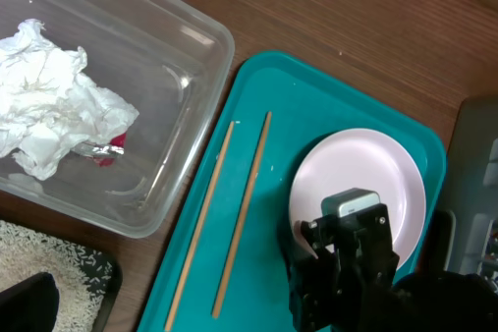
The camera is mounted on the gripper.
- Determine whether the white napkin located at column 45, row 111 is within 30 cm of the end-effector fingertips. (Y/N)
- Y
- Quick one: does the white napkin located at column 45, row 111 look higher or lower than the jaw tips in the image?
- higher
